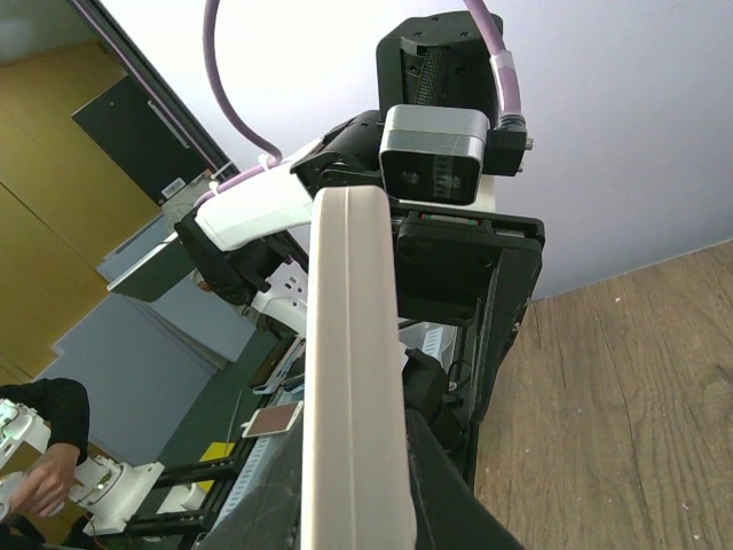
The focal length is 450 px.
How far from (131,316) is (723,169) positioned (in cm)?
350.5

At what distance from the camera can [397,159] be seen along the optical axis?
185mm

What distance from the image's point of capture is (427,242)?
0.743 feet

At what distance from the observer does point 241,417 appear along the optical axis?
2743 millimetres

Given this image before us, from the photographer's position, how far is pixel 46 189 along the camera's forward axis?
3130 mm

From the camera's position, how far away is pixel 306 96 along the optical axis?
700 millimetres

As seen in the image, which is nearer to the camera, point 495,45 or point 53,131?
point 495,45

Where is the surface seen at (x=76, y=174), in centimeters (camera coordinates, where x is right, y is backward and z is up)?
(-214.0, -328.6, 74.3)

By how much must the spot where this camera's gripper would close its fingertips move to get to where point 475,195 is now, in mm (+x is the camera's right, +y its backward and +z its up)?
(48, -105, 70)

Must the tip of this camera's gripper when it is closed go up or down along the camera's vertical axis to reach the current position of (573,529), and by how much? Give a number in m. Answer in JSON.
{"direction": "down", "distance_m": 0.219}

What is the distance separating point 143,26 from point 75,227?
3043mm

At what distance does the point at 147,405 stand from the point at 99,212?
4.839 ft

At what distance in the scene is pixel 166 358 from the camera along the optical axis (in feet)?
11.007

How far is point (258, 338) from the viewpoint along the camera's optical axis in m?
3.617

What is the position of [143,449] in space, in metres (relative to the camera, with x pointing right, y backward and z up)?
(-1.521, -3.056, -1.206)

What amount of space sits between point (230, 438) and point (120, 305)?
1.398 meters

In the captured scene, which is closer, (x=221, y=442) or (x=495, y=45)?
(x=495, y=45)

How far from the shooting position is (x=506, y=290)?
208 millimetres

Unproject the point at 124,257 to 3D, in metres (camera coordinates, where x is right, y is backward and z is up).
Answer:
(-1.814, -3.357, 0.133)

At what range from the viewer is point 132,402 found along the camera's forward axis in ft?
10.188

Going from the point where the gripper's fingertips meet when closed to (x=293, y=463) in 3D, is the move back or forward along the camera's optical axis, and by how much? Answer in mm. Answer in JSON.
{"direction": "back", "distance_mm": 24}

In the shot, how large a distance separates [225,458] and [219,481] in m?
0.043

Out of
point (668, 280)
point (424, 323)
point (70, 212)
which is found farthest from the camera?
point (70, 212)

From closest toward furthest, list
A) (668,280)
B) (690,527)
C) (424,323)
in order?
(690,527)
(668,280)
(424,323)

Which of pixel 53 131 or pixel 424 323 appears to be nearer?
pixel 424 323

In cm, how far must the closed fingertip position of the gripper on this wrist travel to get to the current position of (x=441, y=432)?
51.9

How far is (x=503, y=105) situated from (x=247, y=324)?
3619mm
